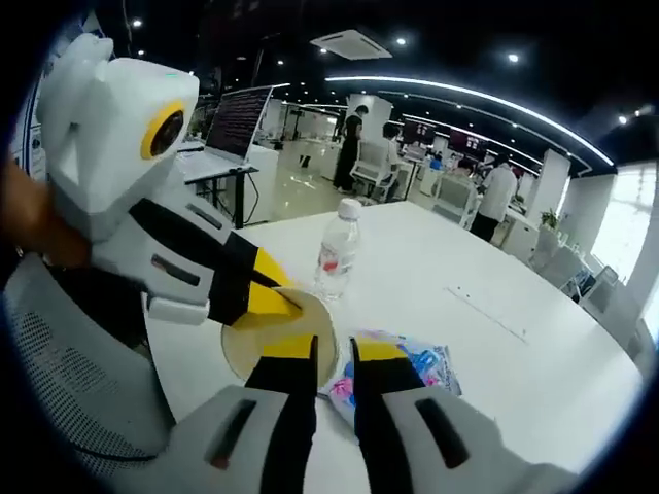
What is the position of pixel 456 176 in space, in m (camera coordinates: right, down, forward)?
(1.426, -0.777, 2.152)

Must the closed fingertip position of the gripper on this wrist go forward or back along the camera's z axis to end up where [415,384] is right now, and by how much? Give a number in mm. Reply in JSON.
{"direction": "back", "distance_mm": 65}

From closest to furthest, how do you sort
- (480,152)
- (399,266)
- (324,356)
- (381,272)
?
(324,356), (381,272), (399,266), (480,152)

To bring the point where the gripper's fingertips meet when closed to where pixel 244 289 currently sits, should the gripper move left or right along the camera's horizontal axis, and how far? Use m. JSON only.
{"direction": "left", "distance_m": 0.060}

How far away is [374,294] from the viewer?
416 millimetres

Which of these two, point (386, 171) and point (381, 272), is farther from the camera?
point (386, 171)

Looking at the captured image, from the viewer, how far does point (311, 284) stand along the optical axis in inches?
16.01

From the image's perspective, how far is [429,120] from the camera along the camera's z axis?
4.971 metres

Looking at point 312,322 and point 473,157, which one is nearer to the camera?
point 312,322

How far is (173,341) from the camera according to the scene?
223mm

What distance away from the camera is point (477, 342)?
1.077 feet

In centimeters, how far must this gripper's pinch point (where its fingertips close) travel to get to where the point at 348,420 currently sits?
15.0

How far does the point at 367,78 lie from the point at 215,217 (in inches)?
216.25

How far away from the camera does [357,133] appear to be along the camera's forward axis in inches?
130.67

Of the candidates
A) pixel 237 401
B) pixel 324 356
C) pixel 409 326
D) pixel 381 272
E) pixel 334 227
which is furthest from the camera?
pixel 381 272

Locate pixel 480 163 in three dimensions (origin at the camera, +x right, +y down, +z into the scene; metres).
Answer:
(2.069, -1.134, 2.410)

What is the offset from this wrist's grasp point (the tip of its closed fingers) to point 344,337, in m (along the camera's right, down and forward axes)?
(0.005, 0.088, 0.183)

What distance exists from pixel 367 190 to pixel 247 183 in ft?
6.789

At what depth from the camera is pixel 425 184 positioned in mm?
4728

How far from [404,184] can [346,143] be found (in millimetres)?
1283

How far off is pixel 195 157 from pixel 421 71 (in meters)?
4.426

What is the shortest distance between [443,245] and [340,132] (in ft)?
17.396

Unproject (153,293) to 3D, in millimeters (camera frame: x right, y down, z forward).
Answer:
(-76, 21, 67)

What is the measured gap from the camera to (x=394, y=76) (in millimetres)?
3558

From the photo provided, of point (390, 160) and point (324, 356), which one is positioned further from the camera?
point (390, 160)

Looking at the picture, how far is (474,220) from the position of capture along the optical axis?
7.654ft

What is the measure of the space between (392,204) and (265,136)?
5.550 meters
